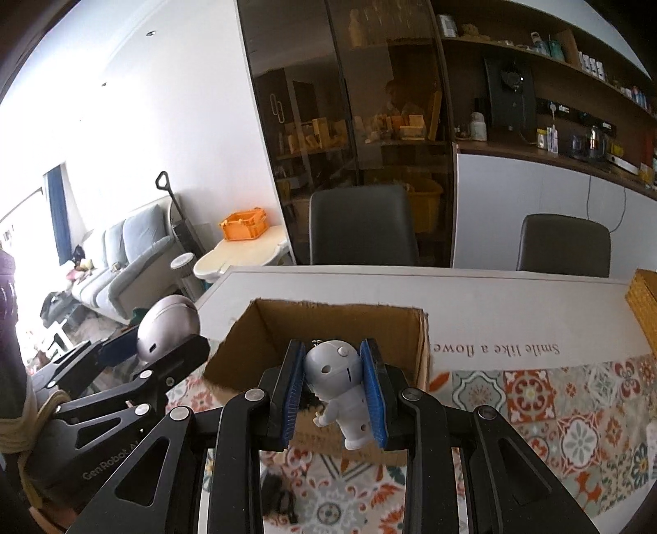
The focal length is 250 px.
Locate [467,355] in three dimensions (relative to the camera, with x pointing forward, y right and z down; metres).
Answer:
(0.376, 0.231, 0.123)

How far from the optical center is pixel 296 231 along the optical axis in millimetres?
1359

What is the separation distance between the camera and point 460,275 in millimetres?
554

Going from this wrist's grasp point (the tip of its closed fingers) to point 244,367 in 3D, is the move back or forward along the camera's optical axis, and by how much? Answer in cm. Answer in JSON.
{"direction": "forward", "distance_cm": 19.1}

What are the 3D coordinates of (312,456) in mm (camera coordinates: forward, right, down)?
(288, -27, 238)

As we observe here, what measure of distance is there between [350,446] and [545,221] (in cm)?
69.1

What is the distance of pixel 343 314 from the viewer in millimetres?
313

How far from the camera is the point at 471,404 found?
30.3cm

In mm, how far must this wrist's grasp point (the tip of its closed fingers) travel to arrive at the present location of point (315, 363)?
26

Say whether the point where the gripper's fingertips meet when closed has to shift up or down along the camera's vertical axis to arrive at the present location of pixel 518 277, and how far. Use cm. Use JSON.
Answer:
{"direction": "up", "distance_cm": 5.0}

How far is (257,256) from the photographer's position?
1368 millimetres

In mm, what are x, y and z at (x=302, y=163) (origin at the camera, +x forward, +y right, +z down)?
(1122, -142, -575)

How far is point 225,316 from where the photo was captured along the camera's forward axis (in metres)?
0.578

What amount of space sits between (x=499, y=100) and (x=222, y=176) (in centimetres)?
181.1

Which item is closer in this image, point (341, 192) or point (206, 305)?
point (206, 305)

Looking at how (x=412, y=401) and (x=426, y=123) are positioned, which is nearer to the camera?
(x=412, y=401)

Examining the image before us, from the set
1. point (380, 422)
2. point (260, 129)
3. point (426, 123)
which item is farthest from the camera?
point (260, 129)

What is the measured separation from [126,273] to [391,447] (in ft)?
6.599

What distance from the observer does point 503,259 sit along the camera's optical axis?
92.1 centimetres

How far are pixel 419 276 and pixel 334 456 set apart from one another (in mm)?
437

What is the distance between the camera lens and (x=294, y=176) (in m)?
1.172

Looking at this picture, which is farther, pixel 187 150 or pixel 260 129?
pixel 187 150

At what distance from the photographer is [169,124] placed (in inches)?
56.05

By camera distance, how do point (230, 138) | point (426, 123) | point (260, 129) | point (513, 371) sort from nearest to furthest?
point (513, 371), point (426, 123), point (260, 129), point (230, 138)

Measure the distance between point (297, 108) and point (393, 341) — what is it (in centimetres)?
109.6

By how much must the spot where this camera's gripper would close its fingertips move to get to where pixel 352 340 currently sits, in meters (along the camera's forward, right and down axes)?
(0.206, 0.026, 0.041)

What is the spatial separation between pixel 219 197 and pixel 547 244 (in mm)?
1961
